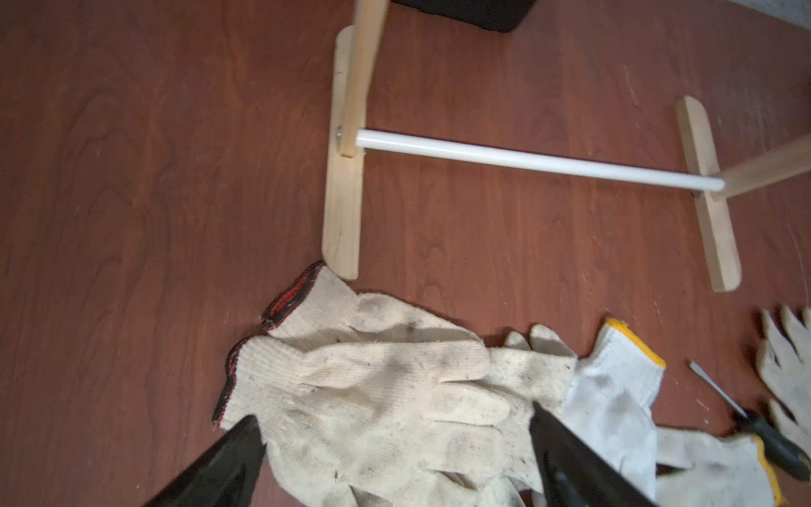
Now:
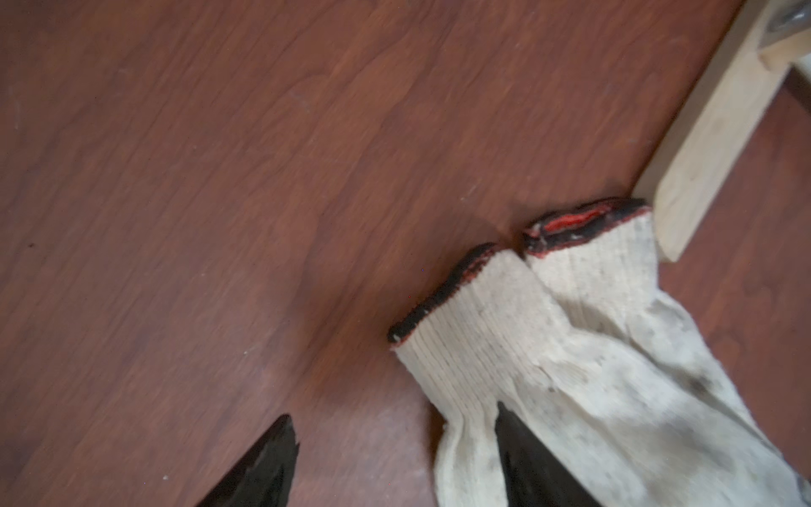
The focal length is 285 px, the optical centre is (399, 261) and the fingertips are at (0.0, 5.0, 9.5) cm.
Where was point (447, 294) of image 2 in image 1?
[229, 381]
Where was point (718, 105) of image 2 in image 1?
[332, 192]
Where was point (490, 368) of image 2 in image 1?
[275, 402]
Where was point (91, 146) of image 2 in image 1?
out of view
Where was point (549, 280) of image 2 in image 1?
[293, 332]
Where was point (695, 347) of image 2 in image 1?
[401, 308]
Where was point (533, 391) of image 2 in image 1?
[301, 398]
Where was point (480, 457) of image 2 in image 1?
[291, 451]
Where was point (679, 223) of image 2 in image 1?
[346, 259]
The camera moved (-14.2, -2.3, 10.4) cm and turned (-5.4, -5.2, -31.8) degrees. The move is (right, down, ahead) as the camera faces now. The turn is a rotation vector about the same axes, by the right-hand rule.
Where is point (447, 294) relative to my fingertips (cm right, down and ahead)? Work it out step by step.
In image 1: (229, 381)
Lens distortion: small
Corrected for the turn = (229, 381) rotated by (5.4, 5.2, 31.8) degrees = (237, 255)
Parallax in x = 237 - 447 = -210 px
Pixels from centre = 237 - 399 = -162 px
Depth = (focal length * move right - pixels from centre * move ahead) / parallax = (285 * (-14.2) - (-162) * 10.4) / (-210) = (-4047 - (-1684.8)) / (-210) = -2362.2 / (-210) = 11.2 cm
Right of the camera = (x - centre x) * depth / focal length = (447 - 399) * 11.2 / 285 = 1.9 cm
Down from the camera = (y - centre y) * depth / focal length = (294 - 261) * 11.2 / 285 = 1.3 cm
Offset = (right, down, depth) - fingertips = (1.9, 1.3, 11.2) - (0.0, 5.0, 9.5) = (1.9, -3.7, 1.7) cm
Between the fingers? no
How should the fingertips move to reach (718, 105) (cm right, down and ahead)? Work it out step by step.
In image 1: (332, 192)
Lens distortion: small
Corrected for the turn = (332, 192) rotated by (5.4, 5.2, 31.8) degrees = (410, 146)
Parallax in x = 410 - 718 = -308 px
Pixels from centre = 410 - 399 = 11 px
Depth = (focal length * move right - pixels from centre * move ahead) / parallax = (285 * (-14.2) - 11 * 10.4) / (-308) = (-4047 - 114.4) / (-308) = -4161.4 / (-308) = 13.5 cm
Right of the camera ~ 15.1 cm
Down from the camera ~ -7.0 cm
Offset = (right, down, depth) - fingertips = (15.1, -7.0, 13.5) - (0.0, 5.0, 9.5) = (15.1, -12.0, 4.0) cm
Between the fingers? no
